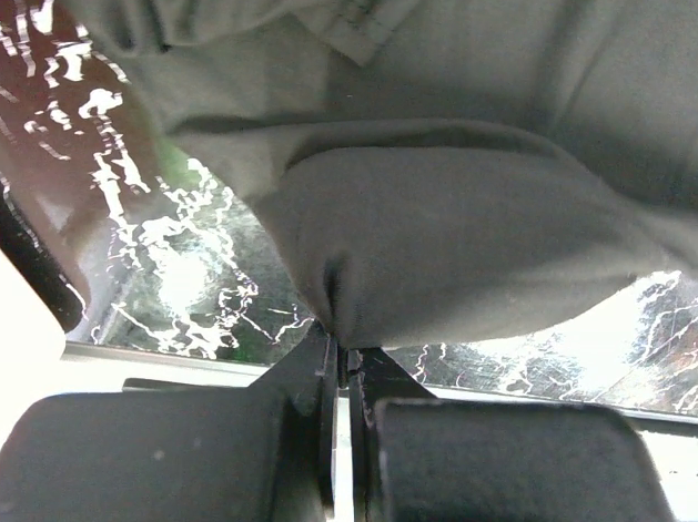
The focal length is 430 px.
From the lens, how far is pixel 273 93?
18.6 cm

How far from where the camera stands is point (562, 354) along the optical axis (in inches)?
12.75

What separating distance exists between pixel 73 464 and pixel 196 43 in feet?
0.533

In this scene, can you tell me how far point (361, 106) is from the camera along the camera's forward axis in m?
0.189

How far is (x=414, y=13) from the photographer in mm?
161

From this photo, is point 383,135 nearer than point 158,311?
Yes

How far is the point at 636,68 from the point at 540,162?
1.90 inches

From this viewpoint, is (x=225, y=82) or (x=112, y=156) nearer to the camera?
(x=225, y=82)

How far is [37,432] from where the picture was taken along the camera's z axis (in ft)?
0.106

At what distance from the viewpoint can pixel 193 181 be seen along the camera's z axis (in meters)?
0.227

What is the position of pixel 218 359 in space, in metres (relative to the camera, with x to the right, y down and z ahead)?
(-0.111, 0.084, 0.367)

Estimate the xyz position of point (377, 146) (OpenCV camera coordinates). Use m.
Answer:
(0.013, -0.051, 0.194)

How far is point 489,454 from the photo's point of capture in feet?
0.106

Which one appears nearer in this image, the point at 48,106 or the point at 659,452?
the point at 48,106

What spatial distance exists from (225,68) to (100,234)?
147 mm

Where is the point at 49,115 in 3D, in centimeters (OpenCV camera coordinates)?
(-14.2, -6.9, 20.4)

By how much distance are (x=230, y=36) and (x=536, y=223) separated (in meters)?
0.144

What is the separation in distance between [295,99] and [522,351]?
0.249 m

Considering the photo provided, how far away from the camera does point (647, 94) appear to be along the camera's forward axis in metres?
0.175

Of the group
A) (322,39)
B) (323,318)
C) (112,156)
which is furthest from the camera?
(112,156)

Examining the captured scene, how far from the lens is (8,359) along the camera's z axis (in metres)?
0.346

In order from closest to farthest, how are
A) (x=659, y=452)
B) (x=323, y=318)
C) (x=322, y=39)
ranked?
1. (x=323, y=318)
2. (x=322, y=39)
3. (x=659, y=452)

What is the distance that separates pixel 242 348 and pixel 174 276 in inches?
3.62
